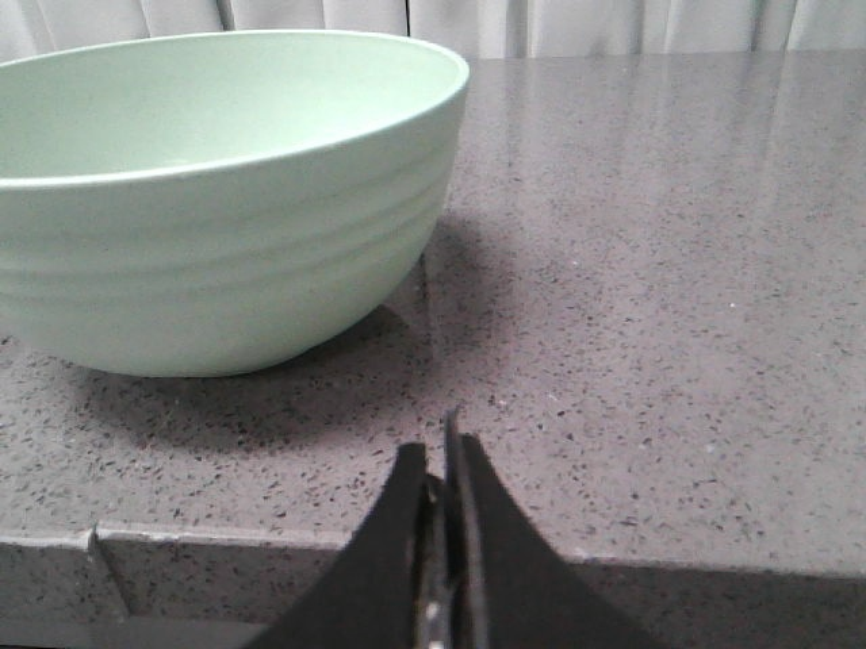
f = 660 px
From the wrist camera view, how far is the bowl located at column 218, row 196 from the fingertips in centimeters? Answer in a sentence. The Euclidean distance from the gripper fingertips to the bowl located at column 218, row 196 is 9.1 cm.
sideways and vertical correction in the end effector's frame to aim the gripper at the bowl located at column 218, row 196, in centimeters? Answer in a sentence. To line the gripper up with the bowl located at column 218, row 196 in its own frame, it should move 5.4 cm to the left and 4.0 cm up.
